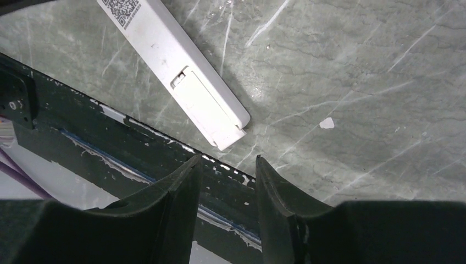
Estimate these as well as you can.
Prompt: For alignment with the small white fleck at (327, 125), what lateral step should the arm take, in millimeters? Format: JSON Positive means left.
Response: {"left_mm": -71}

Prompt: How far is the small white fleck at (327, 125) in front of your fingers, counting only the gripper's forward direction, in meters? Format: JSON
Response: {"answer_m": 0.033}

